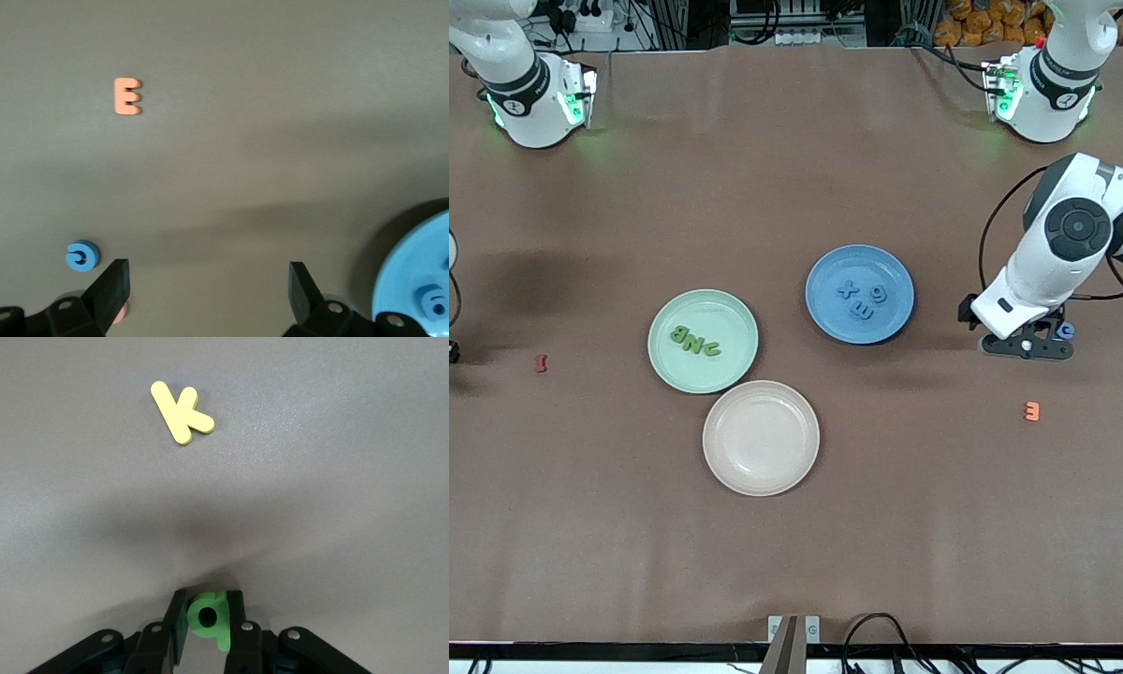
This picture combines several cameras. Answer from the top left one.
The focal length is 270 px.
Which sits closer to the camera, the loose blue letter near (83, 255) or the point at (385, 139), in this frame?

That would be the point at (385, 139).

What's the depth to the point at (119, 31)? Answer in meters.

0.24 meters from the camera.

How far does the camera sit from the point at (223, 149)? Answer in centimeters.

25 centimeters, roughly.

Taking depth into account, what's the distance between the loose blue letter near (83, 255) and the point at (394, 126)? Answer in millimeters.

Roughly 323 millimeters.

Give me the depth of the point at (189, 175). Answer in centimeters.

26 centimeters, roughly.

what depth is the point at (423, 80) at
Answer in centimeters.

The camera is 23 centimeters from the point at (423, 80).

